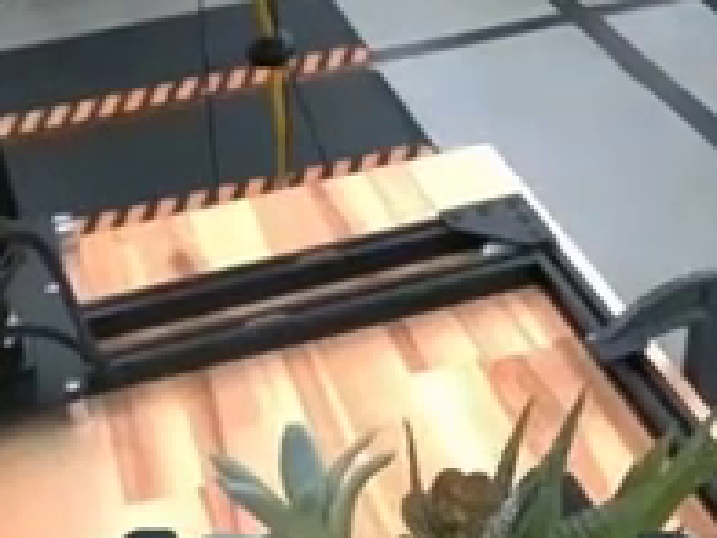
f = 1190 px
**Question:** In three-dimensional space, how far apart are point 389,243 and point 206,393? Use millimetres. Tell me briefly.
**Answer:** Just about 179mm.

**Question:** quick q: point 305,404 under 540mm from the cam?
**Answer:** no

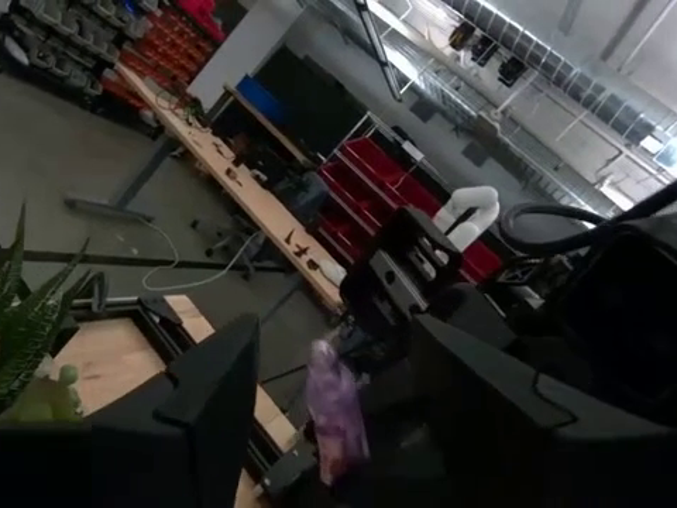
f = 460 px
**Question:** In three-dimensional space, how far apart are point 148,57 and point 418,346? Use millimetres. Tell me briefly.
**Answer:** Just about 4533mm.

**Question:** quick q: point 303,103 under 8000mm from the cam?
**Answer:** yes

